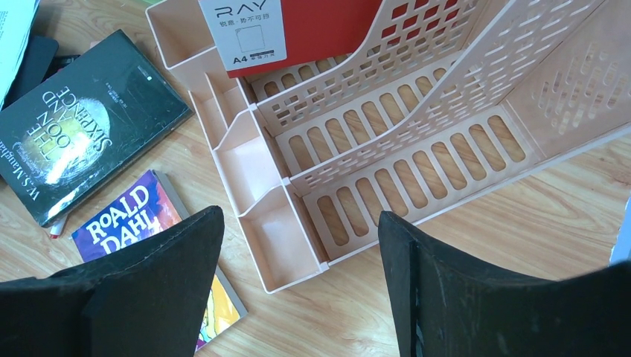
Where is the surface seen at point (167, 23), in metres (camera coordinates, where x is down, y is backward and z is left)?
(-0.171, -0.352, 0.162)

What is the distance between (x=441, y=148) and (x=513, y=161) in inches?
3.01

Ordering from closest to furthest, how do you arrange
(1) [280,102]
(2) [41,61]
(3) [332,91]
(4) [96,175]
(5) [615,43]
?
1. (5) [615,43]
2. (1) [280,102]
3. (3) [332,91]
4. (4) [96,175]
5. (2) [41,61]

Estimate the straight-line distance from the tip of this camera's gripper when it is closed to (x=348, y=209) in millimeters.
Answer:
214

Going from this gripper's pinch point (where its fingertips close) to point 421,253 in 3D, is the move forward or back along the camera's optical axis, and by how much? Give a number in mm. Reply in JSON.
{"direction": "back", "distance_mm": 59}

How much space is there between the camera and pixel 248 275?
1.165 ft

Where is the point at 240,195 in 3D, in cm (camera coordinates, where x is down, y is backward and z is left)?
(2.2, -35.9, 8.1)

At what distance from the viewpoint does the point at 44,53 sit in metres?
0.421

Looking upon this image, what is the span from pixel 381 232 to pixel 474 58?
0.148 meters

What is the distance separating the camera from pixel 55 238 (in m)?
0.384

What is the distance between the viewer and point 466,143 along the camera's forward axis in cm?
35.9

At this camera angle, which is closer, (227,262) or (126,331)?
(126,331)

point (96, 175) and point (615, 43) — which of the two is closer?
point (615, 43)

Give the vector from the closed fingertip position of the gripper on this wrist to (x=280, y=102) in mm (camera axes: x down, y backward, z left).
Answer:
(-91, -165, 25)

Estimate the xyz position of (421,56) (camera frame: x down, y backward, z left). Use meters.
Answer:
(-0.136, -0.360, -0.124)

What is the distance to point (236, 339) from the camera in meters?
0.342

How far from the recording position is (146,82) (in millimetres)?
393

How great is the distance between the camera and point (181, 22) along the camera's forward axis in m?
0.360

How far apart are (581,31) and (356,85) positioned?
193mm

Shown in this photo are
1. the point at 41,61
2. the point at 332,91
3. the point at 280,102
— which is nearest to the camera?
the point at 280,102

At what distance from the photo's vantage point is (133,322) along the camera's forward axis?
0.078 metres

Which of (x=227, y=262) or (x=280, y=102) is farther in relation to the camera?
(x=227, y=262)

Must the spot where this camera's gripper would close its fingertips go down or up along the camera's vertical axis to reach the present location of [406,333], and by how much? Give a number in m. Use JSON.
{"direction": "down", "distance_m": 0.032}

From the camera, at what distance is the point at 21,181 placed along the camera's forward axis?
369 millimetres

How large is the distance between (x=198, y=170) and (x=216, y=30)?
196mm

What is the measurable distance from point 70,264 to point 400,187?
402 millimetres

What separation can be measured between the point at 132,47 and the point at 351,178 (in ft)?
1.061
